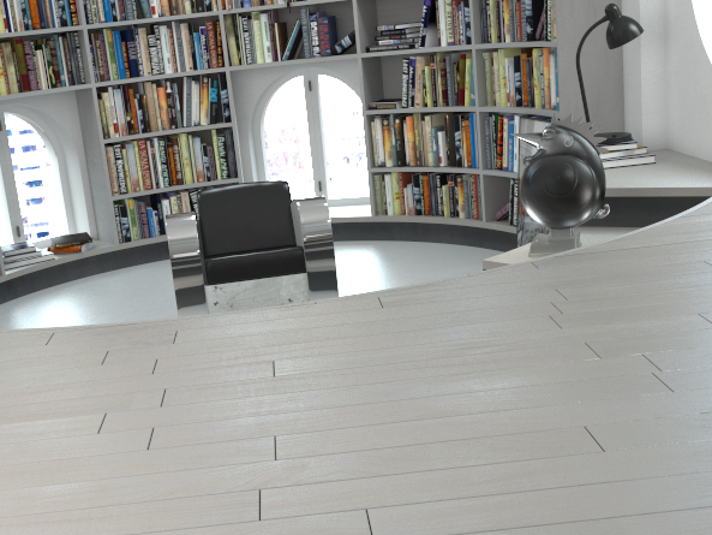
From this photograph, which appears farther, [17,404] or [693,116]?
[693,116]

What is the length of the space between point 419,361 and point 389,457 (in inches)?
23.0

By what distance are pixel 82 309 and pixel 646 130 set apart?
337 centimetres

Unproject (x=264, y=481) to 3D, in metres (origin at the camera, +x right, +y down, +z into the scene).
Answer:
(-0.18, 0.41, 2.03)

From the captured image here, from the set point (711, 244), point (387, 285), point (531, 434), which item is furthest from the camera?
point (387, 285)

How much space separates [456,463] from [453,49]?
5047 millimetres

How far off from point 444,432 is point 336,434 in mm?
226

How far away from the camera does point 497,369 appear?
255 centimetres

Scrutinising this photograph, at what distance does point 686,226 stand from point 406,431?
2000mm

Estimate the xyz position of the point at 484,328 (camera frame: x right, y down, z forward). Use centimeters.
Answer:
(34, 16, 287)

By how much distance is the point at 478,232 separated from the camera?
22.8ft

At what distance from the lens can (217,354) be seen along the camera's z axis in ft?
9.40

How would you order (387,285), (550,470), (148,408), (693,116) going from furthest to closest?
(387,285), (693,116), (148,408), (550,470)

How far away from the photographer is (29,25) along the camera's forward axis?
680 cm

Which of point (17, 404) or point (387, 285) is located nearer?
point (17, 404)

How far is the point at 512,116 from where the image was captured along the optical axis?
6538 millimetres

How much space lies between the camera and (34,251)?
22.9ft

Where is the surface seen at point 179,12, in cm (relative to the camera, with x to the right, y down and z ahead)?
(-121, -174, 727)

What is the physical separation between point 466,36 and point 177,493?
5.18 meters

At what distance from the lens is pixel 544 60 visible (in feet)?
20.1

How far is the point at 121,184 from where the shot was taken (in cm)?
730

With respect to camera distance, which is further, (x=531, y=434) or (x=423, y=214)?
(x=423, y=214)

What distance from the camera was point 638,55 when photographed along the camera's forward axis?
5593mm
